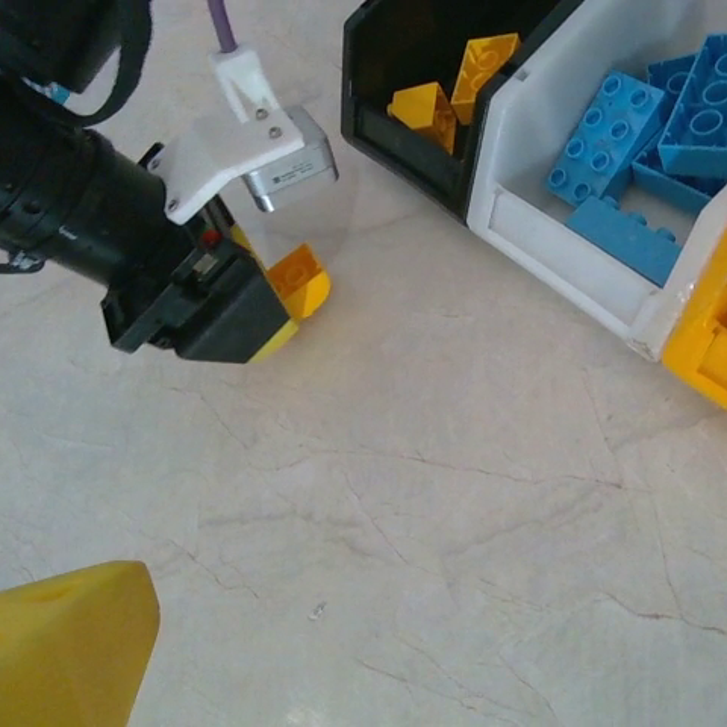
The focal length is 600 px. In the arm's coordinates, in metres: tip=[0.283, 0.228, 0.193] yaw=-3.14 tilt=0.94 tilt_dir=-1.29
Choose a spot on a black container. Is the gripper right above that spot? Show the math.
Black container: at (403, 44)
Going straight down, the gripper lands at: (599, 618)
Error right in the image ≈ -0.070 m
Error up in the image ≈ 0.309 m
Image right, in the arm's axes = (cos(yaw), sin(yaw)) = (cos(-3.14), sin(-3.14)) = (-1.000, -0.002)
Image up, in the arm's axes = (-sin(yaw), cos(yaw)) = (0.002, -1.000)
Move = error right × image right + error up × image up = -0.070 × (-1.000, -0.002) + 0.309 × (0.002, -1.000) = (0.071, -0.309) m
Target = tip + move = (0.283, 0.228) + (0.071, -0.309) = (0.354, -0.081) m
Length of the move = √(0.071² + (-0.309)²) = 0.317 m
Lined up (within 0.02 m)? 0.317 ≥ 0.02, so no
